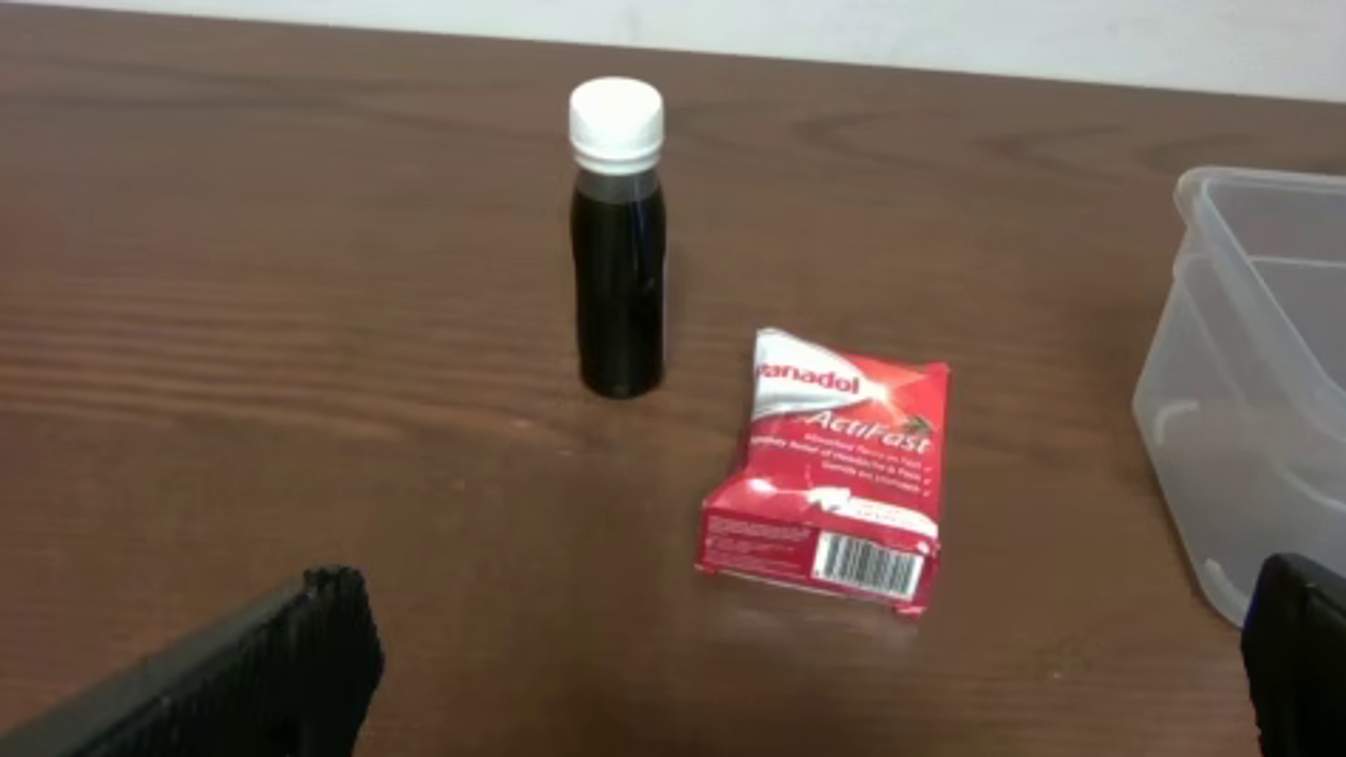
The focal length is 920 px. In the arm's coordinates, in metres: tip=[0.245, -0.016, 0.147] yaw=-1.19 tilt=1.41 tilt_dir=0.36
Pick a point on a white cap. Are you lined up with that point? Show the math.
White cap: pixel (616, 106)
Where the gripper would land if it went straight down: below the picture
Offset right in the picture ≈ -0.048 m
Offset up in the picture ≈ 0.210 m
Picture right, in the arm's axes = (cos(yaw), sin(yaw)) = (cos(-1.19), sin(-1.19)) = (0.372, -0.928)
Picture up, in the arm's axes = (-sin(yaw), cos(yaw)) = (0.928, 0.372)
Move = offset right * picture right + offset up * picture up = -0.048 * (0.372, -0.928) + 0.210 * (0.928, 0.372) = (0.177, 0.123) m
Goal = tip + move = (0.245, -0.016) + (0.177, 0.123) = (0.422, 0.107) m
Length of the move = sqrt(0.177^2 + 0.123^2) = 0.216 m
Lined up (within 0.02 m)? 0.216 >= 0.02, so no
